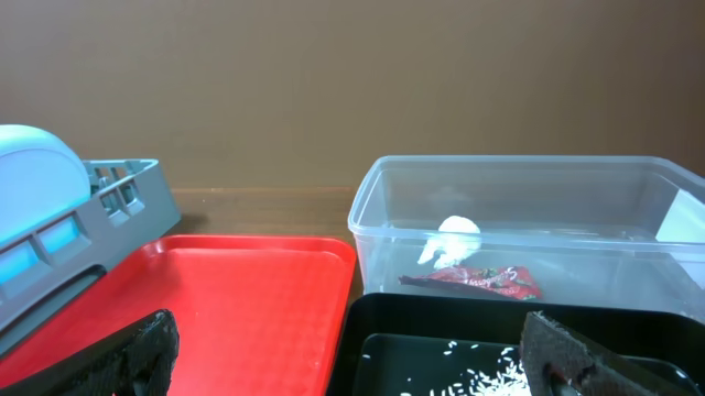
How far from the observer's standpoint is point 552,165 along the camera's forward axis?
1.332ft

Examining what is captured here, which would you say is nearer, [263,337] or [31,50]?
[263,337]

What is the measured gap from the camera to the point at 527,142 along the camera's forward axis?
565 mm

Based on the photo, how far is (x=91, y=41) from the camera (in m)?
0.603

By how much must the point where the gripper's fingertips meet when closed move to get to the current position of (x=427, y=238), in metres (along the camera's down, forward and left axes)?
(-0.002, 0.193, -0.064)

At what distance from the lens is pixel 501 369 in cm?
28.5

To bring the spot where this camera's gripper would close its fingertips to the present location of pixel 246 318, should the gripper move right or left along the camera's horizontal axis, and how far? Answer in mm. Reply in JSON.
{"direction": "left", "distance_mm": 104}

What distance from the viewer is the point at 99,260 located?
0.431 m

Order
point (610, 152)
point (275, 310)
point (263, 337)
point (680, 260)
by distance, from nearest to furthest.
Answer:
1. point (680, 260)
2. point (263, 337)
3. point (275, 310)
4. point (610, 152)

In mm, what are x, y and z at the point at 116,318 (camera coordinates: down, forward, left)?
(130, 378, 249)

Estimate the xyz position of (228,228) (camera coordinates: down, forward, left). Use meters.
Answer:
(0.047, 0.541, 0.182)

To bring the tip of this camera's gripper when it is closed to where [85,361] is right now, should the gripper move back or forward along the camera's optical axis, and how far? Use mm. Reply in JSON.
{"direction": "back", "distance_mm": 30}

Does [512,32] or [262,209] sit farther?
[262,209]

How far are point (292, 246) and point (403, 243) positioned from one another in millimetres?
207

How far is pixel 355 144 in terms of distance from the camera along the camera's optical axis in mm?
614

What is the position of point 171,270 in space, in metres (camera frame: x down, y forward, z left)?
(0.092, 0.448, 0.224)

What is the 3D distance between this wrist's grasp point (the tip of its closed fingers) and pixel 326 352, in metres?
0.241

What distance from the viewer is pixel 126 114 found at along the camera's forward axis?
0.657m

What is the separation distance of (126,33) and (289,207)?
1.301 ft

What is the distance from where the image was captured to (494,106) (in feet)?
1.801

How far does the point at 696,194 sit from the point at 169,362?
1.430ft

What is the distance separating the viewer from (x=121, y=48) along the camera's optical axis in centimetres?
60.1

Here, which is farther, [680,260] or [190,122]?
[190,122]

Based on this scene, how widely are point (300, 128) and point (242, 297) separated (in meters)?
0.322

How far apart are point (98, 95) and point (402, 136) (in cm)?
55.6

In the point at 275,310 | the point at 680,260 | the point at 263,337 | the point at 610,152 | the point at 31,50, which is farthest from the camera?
the point at 31,50

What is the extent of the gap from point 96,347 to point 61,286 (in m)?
0.417
